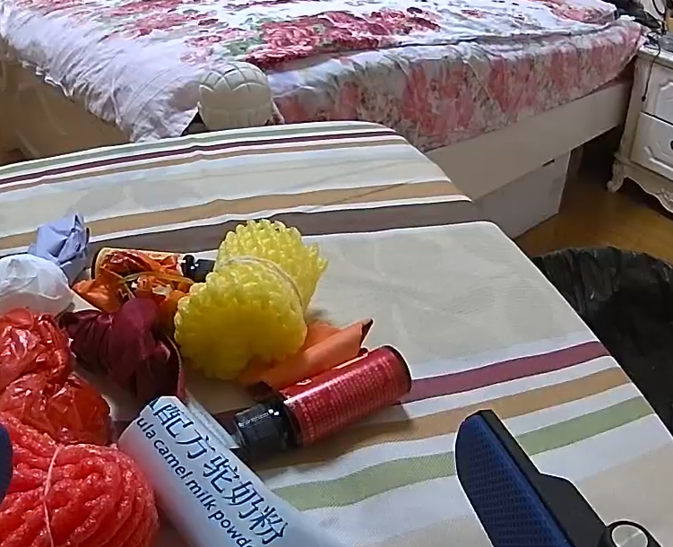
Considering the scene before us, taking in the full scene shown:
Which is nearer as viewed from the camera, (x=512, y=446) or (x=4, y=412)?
(x=512, y=446)

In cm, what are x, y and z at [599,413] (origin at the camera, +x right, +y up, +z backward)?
(12.4, -6.3, -22.8)

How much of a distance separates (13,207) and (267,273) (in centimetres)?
25.4

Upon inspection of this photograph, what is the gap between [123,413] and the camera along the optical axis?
0.687 feet

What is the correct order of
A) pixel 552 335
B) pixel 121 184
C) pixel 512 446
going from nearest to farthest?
1. pixel 512 446
2. pixel 552 335
3. pixel 121 184

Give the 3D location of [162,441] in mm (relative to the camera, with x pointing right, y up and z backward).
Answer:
(-53, -54, -162)

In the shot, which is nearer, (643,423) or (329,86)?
(643,423)

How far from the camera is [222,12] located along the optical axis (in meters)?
0.932

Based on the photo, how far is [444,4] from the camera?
3.921 feet

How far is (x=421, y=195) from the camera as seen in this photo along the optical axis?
15.22 inches

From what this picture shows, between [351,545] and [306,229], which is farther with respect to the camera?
[306,229]

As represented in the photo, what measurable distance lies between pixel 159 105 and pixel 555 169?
123.8cm

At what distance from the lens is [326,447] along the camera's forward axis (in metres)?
0.205

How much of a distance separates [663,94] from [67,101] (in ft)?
5.814

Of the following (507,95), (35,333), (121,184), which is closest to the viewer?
(35,333)

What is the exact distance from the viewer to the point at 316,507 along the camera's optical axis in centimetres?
18.4

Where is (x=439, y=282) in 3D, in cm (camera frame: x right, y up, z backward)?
(5.7, -0.5, -30.1)

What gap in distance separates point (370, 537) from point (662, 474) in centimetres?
13.6

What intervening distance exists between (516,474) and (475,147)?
1.097 meters

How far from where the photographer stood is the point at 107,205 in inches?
14.03

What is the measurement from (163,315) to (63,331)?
1.80 inches

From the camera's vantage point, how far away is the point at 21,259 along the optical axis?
9.07 inches

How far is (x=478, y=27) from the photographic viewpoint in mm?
1047
